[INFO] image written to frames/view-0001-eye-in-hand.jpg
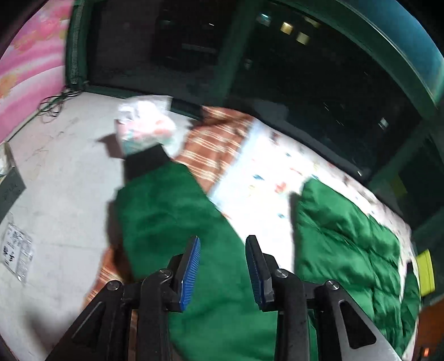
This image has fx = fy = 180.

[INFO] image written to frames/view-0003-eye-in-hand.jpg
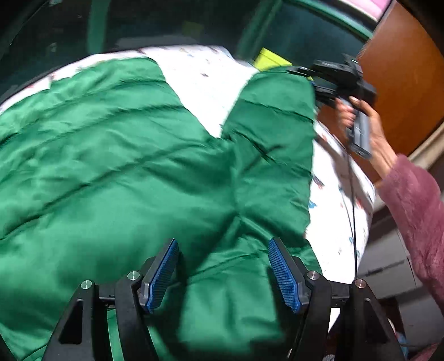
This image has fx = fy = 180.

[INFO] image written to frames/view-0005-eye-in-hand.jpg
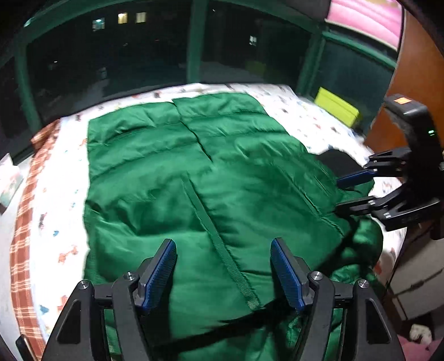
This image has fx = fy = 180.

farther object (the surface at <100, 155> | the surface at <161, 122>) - the surface at <161, 122>
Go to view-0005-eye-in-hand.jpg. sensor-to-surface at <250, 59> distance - 0.596 m
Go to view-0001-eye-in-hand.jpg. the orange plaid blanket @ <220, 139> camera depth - 0.432 m
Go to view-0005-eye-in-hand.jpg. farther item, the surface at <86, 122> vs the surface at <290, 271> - the surface at <86, 122>
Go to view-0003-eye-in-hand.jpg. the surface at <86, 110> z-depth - 0.170 m
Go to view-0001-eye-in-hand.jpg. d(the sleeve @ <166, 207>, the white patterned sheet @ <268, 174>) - 0.251 m
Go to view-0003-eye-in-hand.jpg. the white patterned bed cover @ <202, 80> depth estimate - 0.380 m
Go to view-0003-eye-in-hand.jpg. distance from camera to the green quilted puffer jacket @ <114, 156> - 0.146 m
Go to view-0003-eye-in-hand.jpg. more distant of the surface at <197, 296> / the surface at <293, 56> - the surface at <293, 56>
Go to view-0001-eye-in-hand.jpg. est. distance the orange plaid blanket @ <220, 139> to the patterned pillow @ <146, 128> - 0.183 m
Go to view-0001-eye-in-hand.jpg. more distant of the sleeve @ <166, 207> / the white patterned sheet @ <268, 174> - the white patterned sheet
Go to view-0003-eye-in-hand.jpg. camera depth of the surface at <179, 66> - 0.400 m
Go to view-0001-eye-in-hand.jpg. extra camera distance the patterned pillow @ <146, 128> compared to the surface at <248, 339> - 0.196 m
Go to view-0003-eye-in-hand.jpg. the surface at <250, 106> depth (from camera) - 0.216 m
